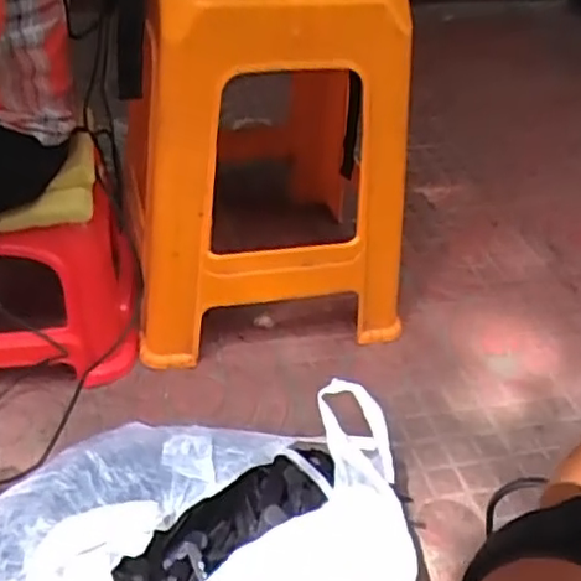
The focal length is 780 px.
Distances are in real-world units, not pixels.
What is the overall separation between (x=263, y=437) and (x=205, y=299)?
0.261 m

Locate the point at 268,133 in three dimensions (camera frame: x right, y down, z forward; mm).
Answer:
(-35, -249, 1223)

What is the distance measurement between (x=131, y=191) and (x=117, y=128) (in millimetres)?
116

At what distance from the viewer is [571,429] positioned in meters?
1.035

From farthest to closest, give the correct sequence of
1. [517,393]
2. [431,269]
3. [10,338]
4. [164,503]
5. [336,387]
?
[431,269]
[517,393]
[10,338]
[336,387]
[164,503]

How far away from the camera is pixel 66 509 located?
0.671 metres

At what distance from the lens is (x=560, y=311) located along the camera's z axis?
1.212 meters

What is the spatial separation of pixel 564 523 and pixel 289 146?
1.008 m

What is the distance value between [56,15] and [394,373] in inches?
24.02

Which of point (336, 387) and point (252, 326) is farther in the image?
point (252, 326)

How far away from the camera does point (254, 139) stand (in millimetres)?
1220

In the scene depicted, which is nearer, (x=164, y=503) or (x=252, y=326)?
(x=164, y=503)

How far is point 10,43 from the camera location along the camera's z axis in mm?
714

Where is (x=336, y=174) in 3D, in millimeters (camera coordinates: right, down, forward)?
(70, -178, 1190)

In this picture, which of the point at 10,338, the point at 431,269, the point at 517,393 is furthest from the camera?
the point at 431,269

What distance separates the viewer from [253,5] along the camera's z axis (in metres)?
0.819

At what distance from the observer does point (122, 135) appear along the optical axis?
3.559 feet

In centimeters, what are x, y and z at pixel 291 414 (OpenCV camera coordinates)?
(0.1, 15.7, 98.4)

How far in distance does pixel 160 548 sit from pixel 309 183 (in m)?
0.683

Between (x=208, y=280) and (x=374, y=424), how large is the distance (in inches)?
11.60

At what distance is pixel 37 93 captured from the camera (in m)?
0.761

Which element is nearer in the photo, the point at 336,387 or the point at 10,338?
the point at 336,387

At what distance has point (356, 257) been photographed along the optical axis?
100.8 cm
